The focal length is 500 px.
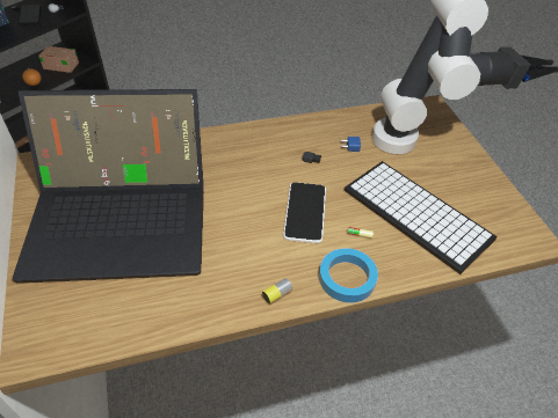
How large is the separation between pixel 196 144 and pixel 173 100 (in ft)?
0.318

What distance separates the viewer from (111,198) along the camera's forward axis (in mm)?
1027

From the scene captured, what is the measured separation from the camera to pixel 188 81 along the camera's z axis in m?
2.785

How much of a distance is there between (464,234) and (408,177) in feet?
0.644

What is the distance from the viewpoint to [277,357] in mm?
1686

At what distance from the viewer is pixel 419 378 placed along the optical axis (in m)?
1.649

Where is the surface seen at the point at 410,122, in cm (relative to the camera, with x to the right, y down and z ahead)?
(29.3, -19.4, 111.1)

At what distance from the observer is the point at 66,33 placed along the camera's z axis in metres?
2.120

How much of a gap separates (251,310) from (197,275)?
0.409 ft

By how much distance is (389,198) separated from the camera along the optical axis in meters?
1.047

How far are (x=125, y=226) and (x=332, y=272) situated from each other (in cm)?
41.2

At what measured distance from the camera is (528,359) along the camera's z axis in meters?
1.707

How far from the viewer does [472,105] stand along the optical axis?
2731 mm

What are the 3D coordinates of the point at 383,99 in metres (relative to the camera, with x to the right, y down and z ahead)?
(0.239, -0.252, 1.138)

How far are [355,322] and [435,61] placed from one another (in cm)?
106.1

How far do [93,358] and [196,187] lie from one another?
40.5 cm

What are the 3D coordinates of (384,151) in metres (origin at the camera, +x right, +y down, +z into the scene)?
(0.249, -0.137, 1.171)

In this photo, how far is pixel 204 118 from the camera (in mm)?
2566
